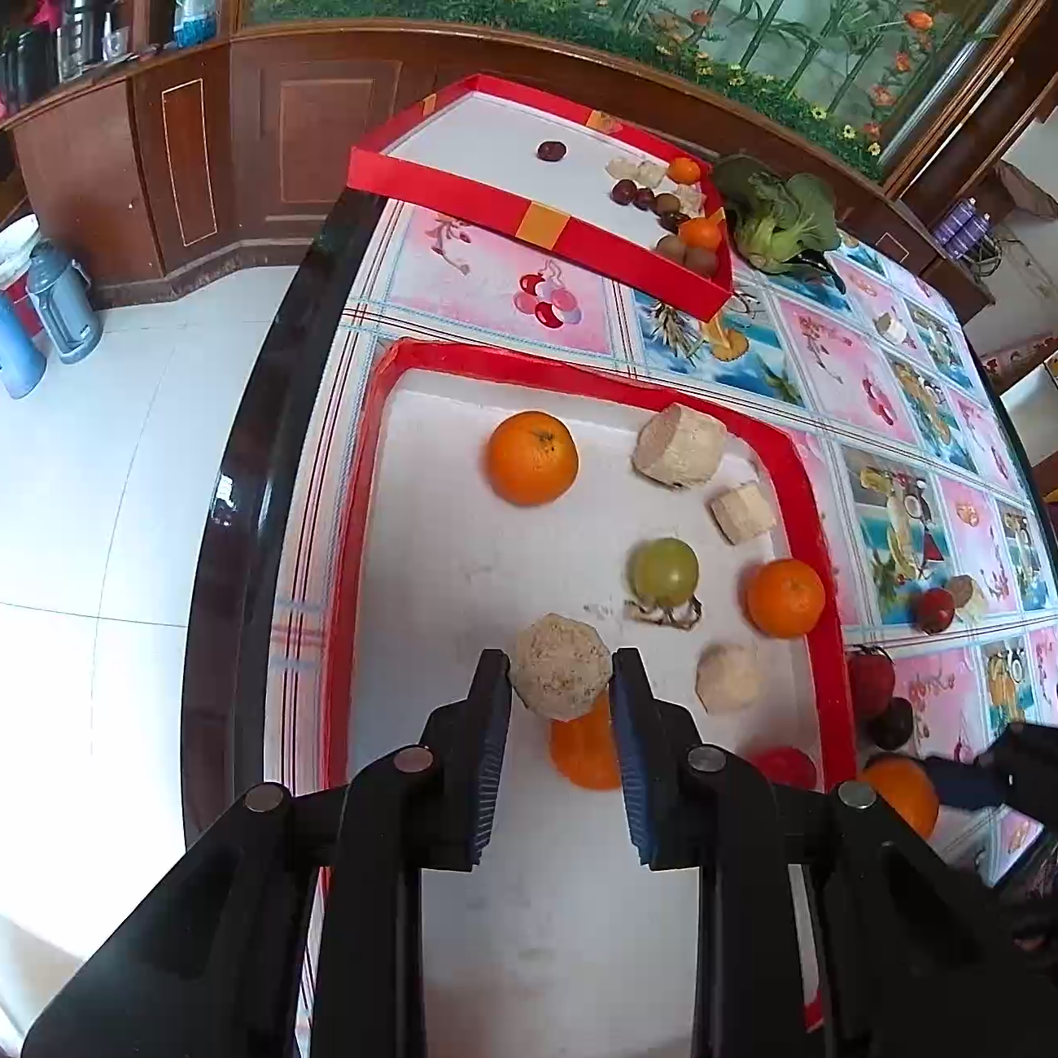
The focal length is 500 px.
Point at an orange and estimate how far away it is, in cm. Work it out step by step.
Location: (531, 465)
Endpoints: (516, 413), (545, 502)
Size in pixels = sqrt((545 - 516)**2 + (502 - 413)**2) = 94 px
True size ~ 3.5 cm
Depth = focal length * true size / size in pixels = 500 * 3.5 / 94 = 18.6 cm
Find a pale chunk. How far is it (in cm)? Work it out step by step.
Location: (679, 446)
Endpoints: (666, 484), (693, 410)
Size in pixels = sqrt((693 - 666)**2 + (484 - 410)**2) = 79 px
True size ~ 3.5 cm
Depth = focal length * true size / size in pixels = 500 * 3.5 / 79 = 22.2 cm
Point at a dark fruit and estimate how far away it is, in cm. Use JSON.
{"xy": [892, 729], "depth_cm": 20.4}
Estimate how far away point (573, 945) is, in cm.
13.7
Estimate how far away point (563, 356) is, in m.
0.253
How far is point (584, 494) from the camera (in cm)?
21.2
